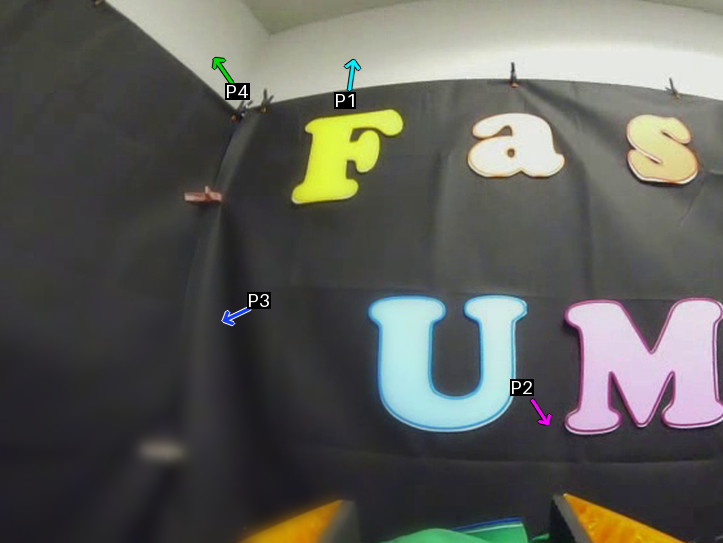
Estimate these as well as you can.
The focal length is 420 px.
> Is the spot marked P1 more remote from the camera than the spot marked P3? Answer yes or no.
Yes
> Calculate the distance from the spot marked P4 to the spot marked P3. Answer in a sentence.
I get 1335 mm.
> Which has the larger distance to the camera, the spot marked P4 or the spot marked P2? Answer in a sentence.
That's the spot marked P4.
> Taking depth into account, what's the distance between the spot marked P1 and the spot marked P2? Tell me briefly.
Estimated: 1514 mm.
